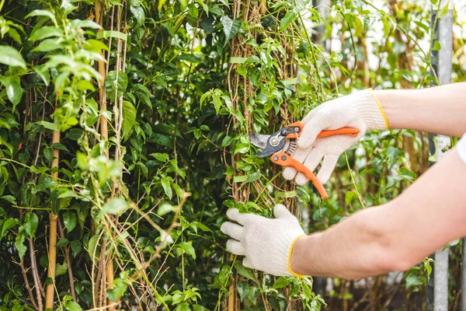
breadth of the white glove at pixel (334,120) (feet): 0.3
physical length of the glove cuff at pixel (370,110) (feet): 0.3
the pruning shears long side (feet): 0.6
